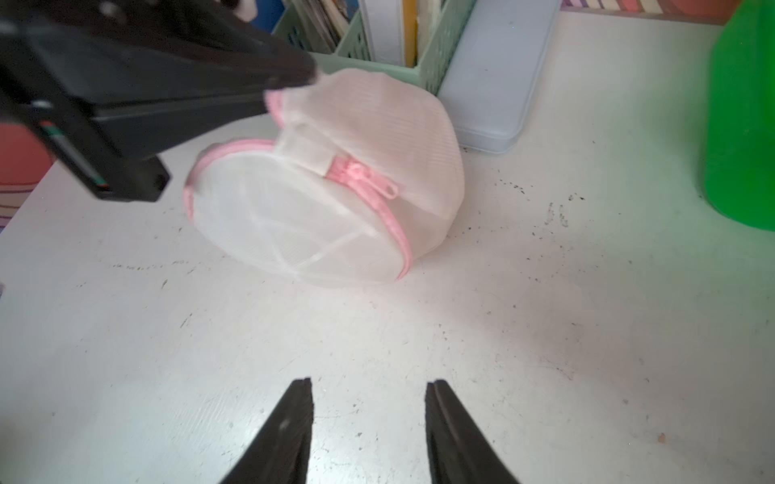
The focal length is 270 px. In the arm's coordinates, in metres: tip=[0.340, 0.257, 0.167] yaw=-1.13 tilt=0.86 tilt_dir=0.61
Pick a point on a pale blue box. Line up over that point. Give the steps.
Pale blue box: at (494, 84)
Where the gripper would land: (408, 374)
Error right in the image ~ 0.100 m
Error up in the image ~ 0.255 m
Image right, in the arm's axes = (cos(yaw), sin(yaw)) = (cos(-1.13), sin(-1.13)) = (0.427, -0.904)
Image up, in the arm's axes = (-sin(yaw), cos(yaw)) = (0.904, 0.427)
Move = error right * image right + error up * image up = 0.100 * (0.427, -0.904) + 0.255 * (0.904, 0.427) = (0.273, 0.018) m
Goal = tip + move = (0.340, 0.257) + (0.273, 0.018) = (0.613, 0.275) m
Distance to move = sqrt(0.273**2 + 0.018**2) = 0.274 m
Lined up before the move (within 0.02 m)? 0.274 >= 0.02, so no
